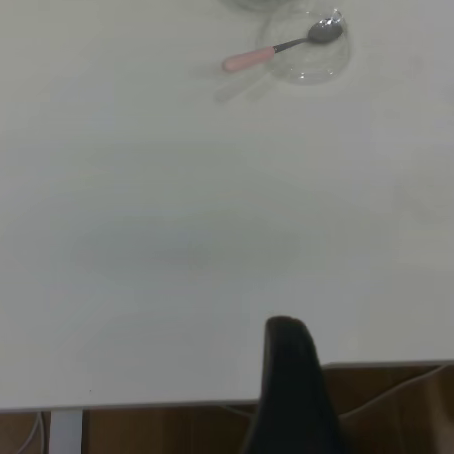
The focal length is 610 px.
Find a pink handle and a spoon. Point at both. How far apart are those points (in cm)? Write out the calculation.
Pink handle: at (236, 63), depth ≈ 57.4 cm
Spoon: at (325, 31), depth ≈ 59.0 cm
Difference across the image ≈ 9.3 cm
Depth difference = 59.0 - 57.4 = 1.6 cm
Total distance = √(difference across the image² + depth difference²) = √(9.3² + 1.6²) = 9.4 cm
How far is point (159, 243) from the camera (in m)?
0.50
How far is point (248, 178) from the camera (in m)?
0.53
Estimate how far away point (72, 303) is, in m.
0.48
